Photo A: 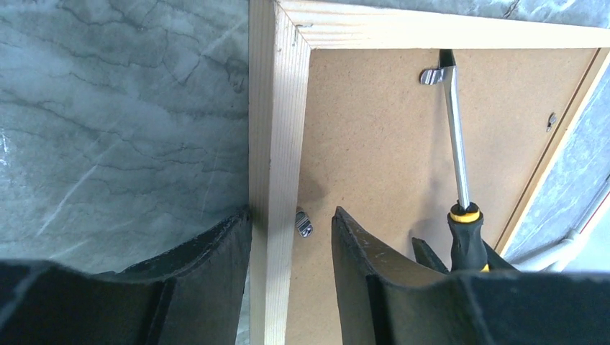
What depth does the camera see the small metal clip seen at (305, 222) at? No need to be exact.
About 165 mm

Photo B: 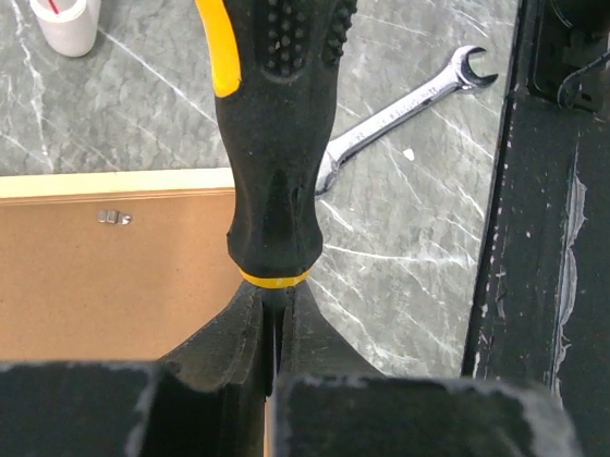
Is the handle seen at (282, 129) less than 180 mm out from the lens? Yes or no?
Yes

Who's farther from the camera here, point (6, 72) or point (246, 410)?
Point (6, 72)

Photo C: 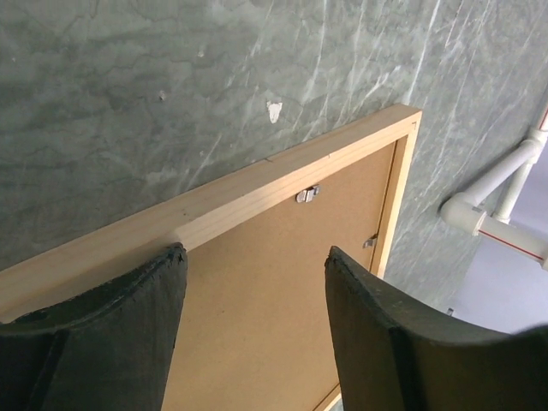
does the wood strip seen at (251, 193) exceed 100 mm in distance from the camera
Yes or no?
Yes

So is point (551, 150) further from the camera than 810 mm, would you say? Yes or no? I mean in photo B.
No

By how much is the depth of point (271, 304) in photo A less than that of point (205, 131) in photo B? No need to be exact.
178 mm

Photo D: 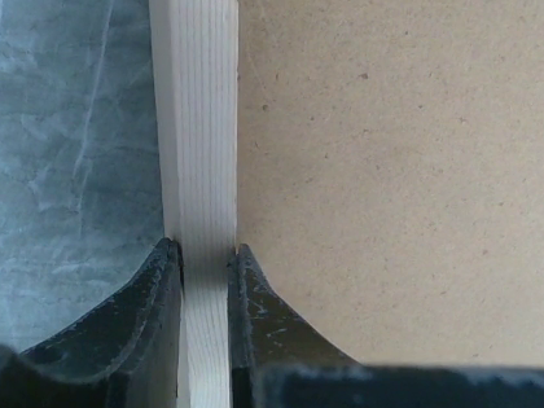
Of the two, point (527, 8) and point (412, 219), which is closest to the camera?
Point (527, 8)

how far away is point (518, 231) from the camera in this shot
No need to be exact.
About 205 mm

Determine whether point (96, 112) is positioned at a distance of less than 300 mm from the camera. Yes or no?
Yes

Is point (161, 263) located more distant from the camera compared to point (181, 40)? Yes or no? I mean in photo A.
No

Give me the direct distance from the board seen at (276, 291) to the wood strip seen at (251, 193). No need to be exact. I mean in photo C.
About 98 mm

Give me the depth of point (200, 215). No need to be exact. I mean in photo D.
About 134 mm

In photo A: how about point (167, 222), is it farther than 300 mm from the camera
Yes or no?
No

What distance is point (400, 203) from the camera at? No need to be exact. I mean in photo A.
About 211 mm

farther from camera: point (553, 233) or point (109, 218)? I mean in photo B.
Point (553, 233)

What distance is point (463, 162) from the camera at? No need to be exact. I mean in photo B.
About 386 mm

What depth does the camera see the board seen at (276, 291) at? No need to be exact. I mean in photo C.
About 244 mm

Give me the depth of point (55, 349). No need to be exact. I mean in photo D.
About 77 mm

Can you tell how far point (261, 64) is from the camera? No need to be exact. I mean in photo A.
About 113 mm

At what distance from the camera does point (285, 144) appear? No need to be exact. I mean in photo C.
About 203 mm

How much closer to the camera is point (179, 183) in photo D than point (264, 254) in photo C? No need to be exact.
87 mm

